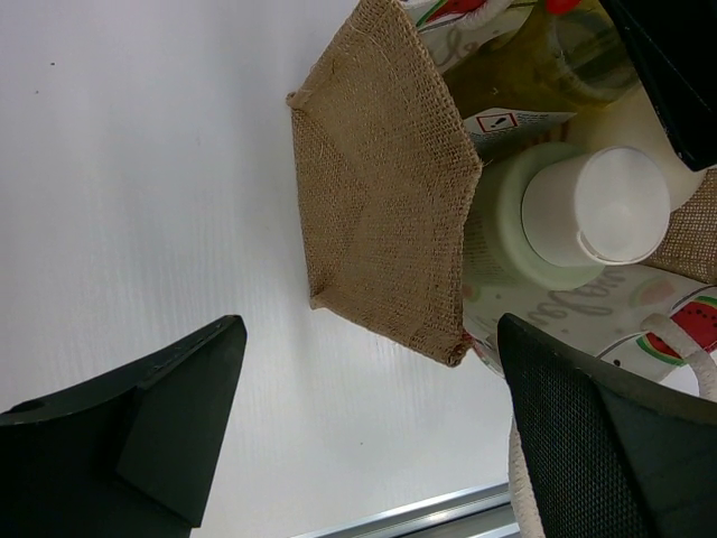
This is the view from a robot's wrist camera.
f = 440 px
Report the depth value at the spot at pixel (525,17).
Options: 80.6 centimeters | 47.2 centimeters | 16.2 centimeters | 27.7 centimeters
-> 16.2 centimeters
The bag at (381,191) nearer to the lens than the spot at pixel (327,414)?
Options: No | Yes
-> Yes
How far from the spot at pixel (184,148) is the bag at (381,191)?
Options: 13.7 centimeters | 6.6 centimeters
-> 13.7 centimeters
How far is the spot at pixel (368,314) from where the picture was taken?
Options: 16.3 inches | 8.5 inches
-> 8.5 inches
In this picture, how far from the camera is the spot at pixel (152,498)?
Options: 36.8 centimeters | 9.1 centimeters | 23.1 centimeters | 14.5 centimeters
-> 9.1 centimeters
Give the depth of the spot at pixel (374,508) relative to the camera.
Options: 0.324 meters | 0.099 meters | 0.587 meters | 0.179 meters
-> 0.324 meters
